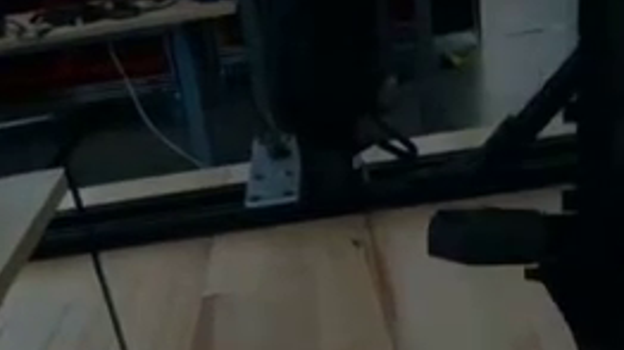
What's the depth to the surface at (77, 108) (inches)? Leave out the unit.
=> 136.9
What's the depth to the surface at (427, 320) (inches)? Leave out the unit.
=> 20.4
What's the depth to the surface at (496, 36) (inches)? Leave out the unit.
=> 164.7
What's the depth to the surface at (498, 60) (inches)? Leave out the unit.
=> 148.4
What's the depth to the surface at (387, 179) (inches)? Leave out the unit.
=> 27.9
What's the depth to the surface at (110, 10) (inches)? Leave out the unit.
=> 114.0
